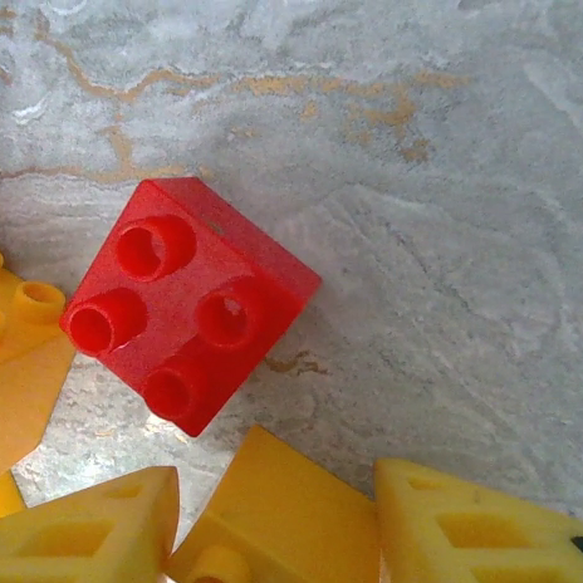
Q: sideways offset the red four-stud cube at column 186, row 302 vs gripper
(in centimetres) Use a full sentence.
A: The horizontal offset in the image from the tool tip to the red four-stud cube at column 186, row 302 is 1.4 cm to the left.
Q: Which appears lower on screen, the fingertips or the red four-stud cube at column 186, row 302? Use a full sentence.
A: In the picture, the fingertips appear lower than the red four-stud cube at column 186, row 302.
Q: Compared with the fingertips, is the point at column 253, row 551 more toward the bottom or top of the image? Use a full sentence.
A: The point at column 253, row 551 is closer to the bottom edge than the fingertips.
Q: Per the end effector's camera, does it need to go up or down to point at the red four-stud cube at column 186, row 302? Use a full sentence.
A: To face the red four-stud cube at column 186, row 302 head-on, the arm should shift in its camera frame up.
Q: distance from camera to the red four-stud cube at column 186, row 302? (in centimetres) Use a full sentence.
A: Seen from the camera, the red four-stud cube at column 186, row 302 lies at a depth of 7.8 cm.
